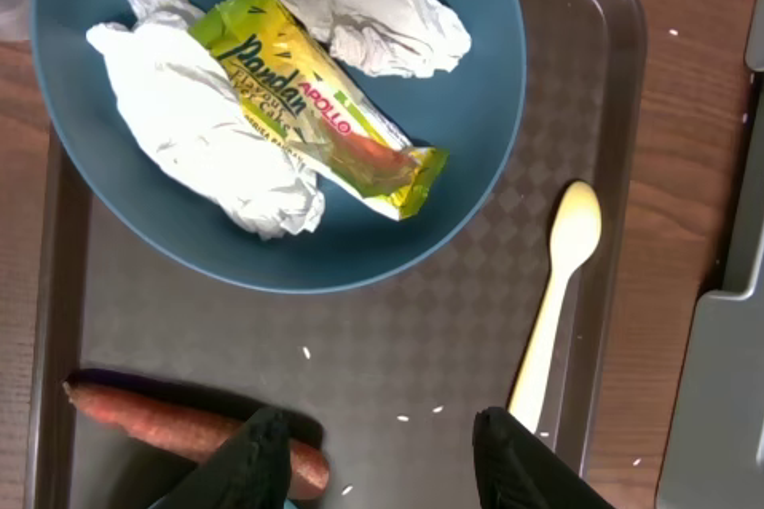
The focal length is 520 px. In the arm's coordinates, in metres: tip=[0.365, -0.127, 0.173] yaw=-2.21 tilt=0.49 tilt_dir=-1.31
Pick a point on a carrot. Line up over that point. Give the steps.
Carrot: pixel (168, 418)
Going straight down, the gripper lands at: (263, 291)
Error right in the picture ≈ -0.046 m
Error up in the picture ≈ -0.055 m
Picture right, in the arm's axes = (cos(yaw), sin(yaw)) = (cos(-2.21), sin(-2.21)) = (-0.597, -0.803)
Picture up, in the arm's axes = (-sin(yaw), cos(yaw)) = (0.803, -0.597)
Move = error right · picture right + error up · picture up = -0.046 · (-0.597, -0.803) + (-0.055) · (0.803, -0.597) = (-0.017, 0.070) m
Target = tip + move = (0.365, -0.127) + (-0.017, 0.070) = (0.348, -0.057) m
Length of the move = √((-0.017)² + 0.070²) = 0.072 m
Already lined up (within 0.02 m)? 0.072 ≥ 0.02, so no
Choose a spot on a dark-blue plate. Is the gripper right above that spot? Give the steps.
Dark-blue plate: pixel (477, 115)
Going straight down, the gripper lands at: (263, 291)
Error right in the picture ≈ 0.100 m
Error up in the picture ≈ 0.088 m
Picture right, in the arm's axes = (cos(yaw), sin(yaw)) = (cos(-2.21), sin(-2.21)) = (-0.597, -0.803)
Picture up, in the arm's axes = (-sin(yaw), cos(yaw)) = (0.803, -0.597)
Move = error right · picture right + error up · picture up = 0.100 · (-0.597, -0.803) + 0.088 · (0.803, -0.597) = (0.011, -0.133) m
Target = tip + move = (0.365, -0.127) + (0.011, -0.133) = (0.376, -0.260) m
Length of the move = √(0.011² + (-0.133)²) = 0.133 m
Lined up (within 0.02 m)? 0.133 ≥ 0.02, so no
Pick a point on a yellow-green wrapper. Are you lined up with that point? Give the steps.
Yellow-green wrapper: pixel (318, 98)
Going straight down, the gripper lands at: (263, 291)
Error right in the picture ≈ 0.023 m
Error up in the picture ≈ 0.095 m
Picture right, in the arm's axes = (cos(yaw), sin(yaw)) = (cos(-2.21), sin(-2.21)) = (-0.597, -0.803)
Picture up, in the arm's axes = (-sin(yaw), cos(yaw)) = (0.803, -0.597)
Move = error right · picture right + error up · picture up = 0.023 · (-0.597, -0.803) + 0.095 · (0.803, -0.597) = (0.063, -0.075) m
Target = tip + move = (0.365, -0.127) + (0.063, -0.075) = (0.428, -0.202) m
Length of the move = √(0.063² + (-0.075)²) = 0.098 m
Lined up (within 0.02 m)? 0.098 ≥ 0.02, so no
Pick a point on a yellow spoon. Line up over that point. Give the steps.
Yellow spoon: pixel (557, 305)
Going straight down, the gripper lands at: (263, 291)
Error right in the picture ≈ 0.172 m
Error up in the picture ≈ -0.015 m
Picture right, in the arm's axes = (cos(yaw), sin(yaw)) = (cos(-2.21), sin(-2.21)) = (-0.597, -0.803)
Picture up, in the arm's axes = (-sin(yaw), cos(yaw)) = (0.803, -0.597)
Move = error right · picture right + error up · picture up = 0.172 · (-0.597, -0.803) + (-0.015) · (0.803, -0.597) = (-0.115, -0.129) m
Target = tip + move = (0.365, -0.127) + (-0.115, -0.129) = (0.250, -0.256) m
Length of the move = √((-0.115)² + (-0.129)²) = 0.173 m
Already lined up (within 0.02 m)? 0.173 ≥ 0.02, so no
